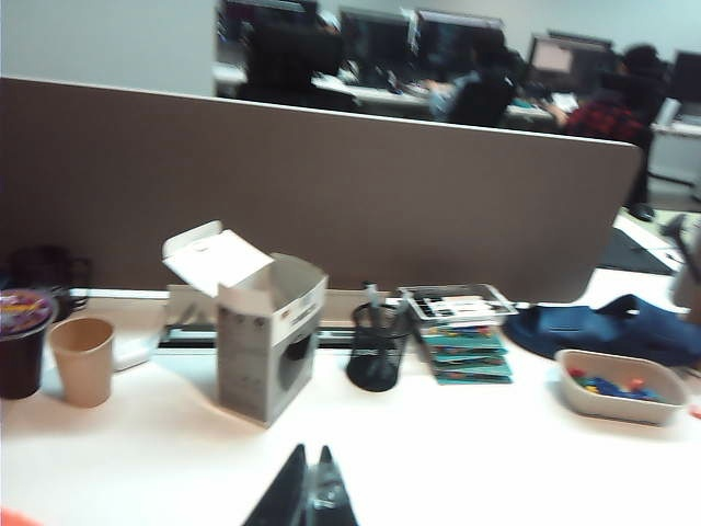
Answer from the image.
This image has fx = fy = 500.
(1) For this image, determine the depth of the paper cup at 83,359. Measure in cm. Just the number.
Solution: 58.6
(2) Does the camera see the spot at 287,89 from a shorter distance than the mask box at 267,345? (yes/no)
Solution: No.
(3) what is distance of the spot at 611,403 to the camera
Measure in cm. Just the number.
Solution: 71.7
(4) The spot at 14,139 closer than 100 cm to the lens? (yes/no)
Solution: Yes.
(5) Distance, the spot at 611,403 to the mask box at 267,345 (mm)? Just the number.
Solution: 500
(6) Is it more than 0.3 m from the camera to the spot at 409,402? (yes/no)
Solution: Yes.
